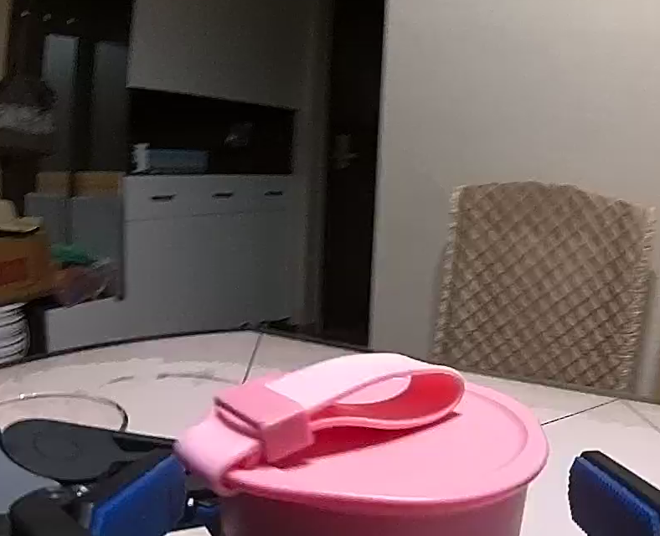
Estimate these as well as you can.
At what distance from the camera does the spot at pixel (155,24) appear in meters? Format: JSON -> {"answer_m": 2.325}
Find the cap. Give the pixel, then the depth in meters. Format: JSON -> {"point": [382, 501], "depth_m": 0.119}
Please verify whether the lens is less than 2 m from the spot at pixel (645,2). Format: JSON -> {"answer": true}
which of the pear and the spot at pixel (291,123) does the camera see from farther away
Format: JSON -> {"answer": null}
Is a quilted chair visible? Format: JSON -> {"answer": true}
